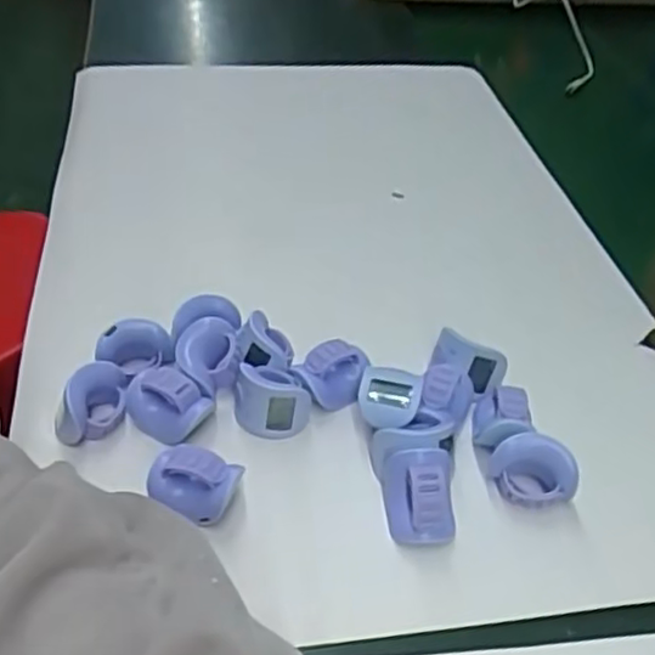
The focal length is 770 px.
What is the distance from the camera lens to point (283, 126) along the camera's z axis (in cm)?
83.2

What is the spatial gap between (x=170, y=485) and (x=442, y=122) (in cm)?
60.2

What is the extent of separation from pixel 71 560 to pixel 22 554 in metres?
0.017

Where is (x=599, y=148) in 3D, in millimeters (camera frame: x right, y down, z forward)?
(401, -262, 1158)

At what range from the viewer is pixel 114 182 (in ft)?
3.009

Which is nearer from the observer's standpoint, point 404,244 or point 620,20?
point 620,20

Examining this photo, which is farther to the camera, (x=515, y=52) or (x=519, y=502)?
(x=515, y=52)

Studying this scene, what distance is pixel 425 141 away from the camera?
2.826 feet

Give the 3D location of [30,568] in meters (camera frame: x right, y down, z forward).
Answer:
(-0.095, 0.077, 0.242)

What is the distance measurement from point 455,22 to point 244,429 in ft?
2.102

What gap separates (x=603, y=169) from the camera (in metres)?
1.218

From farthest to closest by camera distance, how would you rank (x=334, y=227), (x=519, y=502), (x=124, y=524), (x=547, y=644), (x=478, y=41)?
(x=334, y=227), (x=478, y=41), (x=519, y=502), (x=547, y=644), (x=124, y=524)

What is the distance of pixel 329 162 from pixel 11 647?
0.739m

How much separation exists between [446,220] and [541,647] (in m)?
0.735

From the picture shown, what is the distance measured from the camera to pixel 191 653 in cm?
21.6

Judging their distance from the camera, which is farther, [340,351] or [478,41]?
[478,41]

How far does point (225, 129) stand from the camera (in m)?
0.833

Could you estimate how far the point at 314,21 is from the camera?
2.842 feet

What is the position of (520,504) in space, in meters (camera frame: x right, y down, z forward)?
(0.091, 0.084, 0.358)

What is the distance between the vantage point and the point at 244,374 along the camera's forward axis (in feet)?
1.253

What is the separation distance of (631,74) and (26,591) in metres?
1.006

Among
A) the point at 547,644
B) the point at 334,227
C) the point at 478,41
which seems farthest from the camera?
the point at 334,227

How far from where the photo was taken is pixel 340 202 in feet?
3.196
